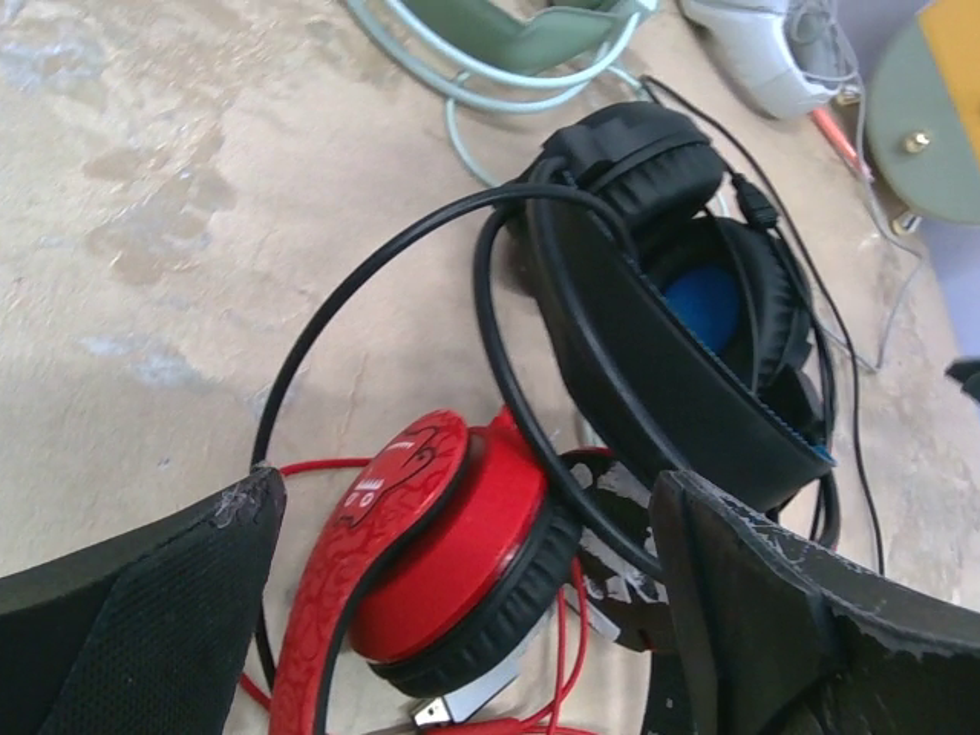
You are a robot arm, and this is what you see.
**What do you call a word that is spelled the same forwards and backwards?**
A word spelled the same in both directions is called a palindrome.

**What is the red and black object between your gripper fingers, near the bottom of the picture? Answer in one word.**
Headphones

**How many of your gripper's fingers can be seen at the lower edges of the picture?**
Two fingers

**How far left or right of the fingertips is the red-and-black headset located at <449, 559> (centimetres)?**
1.1 centimetres left

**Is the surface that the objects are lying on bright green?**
No, the surface is a worn beige colour.

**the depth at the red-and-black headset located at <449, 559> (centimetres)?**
About 17.8 centimetres

